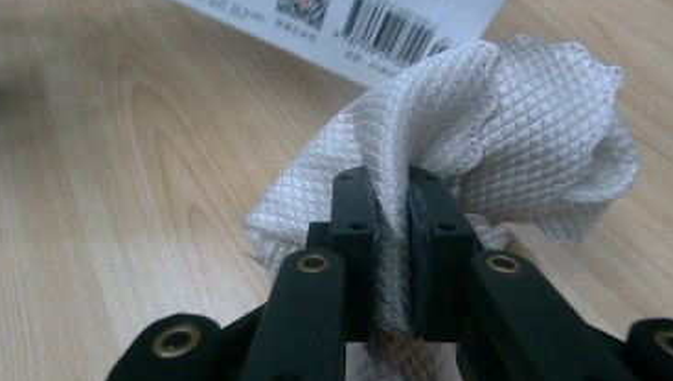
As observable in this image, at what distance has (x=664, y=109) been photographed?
0.18m

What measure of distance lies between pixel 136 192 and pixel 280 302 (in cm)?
15.1

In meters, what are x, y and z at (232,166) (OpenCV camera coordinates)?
(-0.048, -0.011, 0.187)

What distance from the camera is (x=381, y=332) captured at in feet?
0.29

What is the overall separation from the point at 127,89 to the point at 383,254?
0.630 ft

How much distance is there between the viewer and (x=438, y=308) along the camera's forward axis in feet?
0.25

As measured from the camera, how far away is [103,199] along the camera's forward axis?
0.19 m

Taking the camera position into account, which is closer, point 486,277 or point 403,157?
point 486,277

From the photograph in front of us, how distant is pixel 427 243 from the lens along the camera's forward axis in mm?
77

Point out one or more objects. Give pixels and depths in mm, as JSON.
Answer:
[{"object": "cloth", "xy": [517, 120], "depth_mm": 98}]

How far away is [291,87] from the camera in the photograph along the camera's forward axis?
0.678 feet

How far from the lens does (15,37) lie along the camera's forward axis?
25.0 centimetres

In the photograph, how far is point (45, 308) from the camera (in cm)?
16.4

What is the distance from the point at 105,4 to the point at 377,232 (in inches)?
10.52

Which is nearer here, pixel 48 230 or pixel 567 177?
pixel 567 177

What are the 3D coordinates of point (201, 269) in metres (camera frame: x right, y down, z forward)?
(-0.055, 0.032, 0.165)

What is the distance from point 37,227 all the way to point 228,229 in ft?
0.29

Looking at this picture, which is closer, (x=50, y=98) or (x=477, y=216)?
(x=477, y=216)
